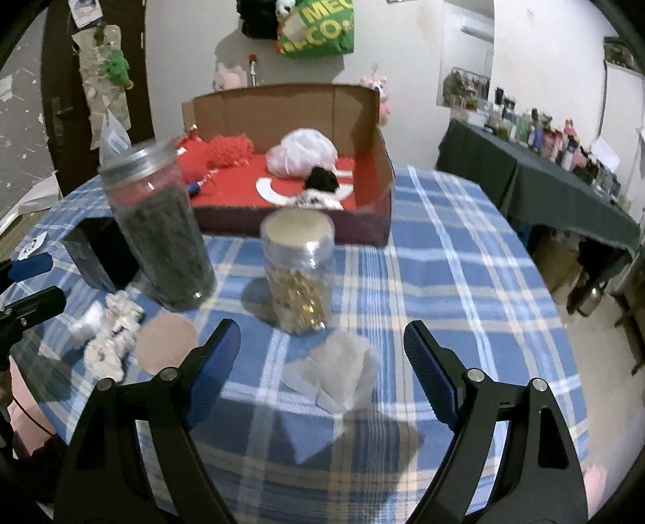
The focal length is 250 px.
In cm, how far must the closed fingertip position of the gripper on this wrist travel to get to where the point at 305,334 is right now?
4.5

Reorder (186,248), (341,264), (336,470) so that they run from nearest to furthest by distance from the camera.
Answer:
(336,470), (186,248), (341,264)

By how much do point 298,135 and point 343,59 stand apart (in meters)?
1.014

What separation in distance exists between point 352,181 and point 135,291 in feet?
1.040

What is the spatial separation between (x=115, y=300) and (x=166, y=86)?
1.656 metres

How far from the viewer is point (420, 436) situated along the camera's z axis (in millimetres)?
109

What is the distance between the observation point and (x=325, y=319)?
0.550 feet

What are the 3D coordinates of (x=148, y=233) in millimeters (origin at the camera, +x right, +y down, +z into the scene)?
(-109, -15, 130)

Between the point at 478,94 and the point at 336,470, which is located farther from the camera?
the point at 478,94

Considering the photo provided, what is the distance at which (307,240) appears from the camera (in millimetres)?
125

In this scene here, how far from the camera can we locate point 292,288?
13.9 centimetres

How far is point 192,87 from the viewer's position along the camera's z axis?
1.082m

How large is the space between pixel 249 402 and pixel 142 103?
181.8 centimetres

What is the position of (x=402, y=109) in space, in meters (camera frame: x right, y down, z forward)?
(0.421, -0.753, 1.059)

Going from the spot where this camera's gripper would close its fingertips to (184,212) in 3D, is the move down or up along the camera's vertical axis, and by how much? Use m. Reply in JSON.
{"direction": "up", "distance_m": 0.066}

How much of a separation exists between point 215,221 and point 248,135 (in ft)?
0.892

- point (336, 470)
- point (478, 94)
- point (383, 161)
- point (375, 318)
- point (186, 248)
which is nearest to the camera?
point (336, 470)

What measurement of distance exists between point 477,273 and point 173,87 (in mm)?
1742

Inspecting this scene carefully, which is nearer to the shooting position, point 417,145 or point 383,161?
point 383,161

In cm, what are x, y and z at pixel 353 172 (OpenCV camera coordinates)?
(5.3, -13.7, 38.3)

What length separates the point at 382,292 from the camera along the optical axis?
0.643 feet

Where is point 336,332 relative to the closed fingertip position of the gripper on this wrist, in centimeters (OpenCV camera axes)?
(0.9, 1.3, 2.9)

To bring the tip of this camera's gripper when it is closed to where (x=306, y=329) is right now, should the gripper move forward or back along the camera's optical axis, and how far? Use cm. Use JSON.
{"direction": "forward", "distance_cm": 3.7}

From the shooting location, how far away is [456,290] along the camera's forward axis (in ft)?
0.639

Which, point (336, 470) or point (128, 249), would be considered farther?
point (128, 249)

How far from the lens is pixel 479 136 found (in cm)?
74.1

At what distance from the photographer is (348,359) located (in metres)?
0.134
